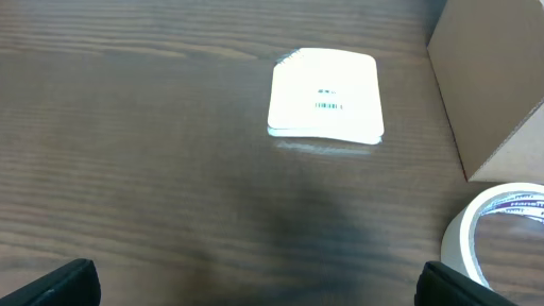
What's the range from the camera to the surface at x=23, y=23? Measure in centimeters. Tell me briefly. 32.2 centimetres, roughly.
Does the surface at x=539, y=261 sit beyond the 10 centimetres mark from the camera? Yes.
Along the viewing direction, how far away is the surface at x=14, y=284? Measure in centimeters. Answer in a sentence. The camera is 18.5 centimetres from the surface at x=14, y=284.
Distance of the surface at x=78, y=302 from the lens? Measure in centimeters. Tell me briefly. Roughly 8.3 centimetres from the viewpoint.
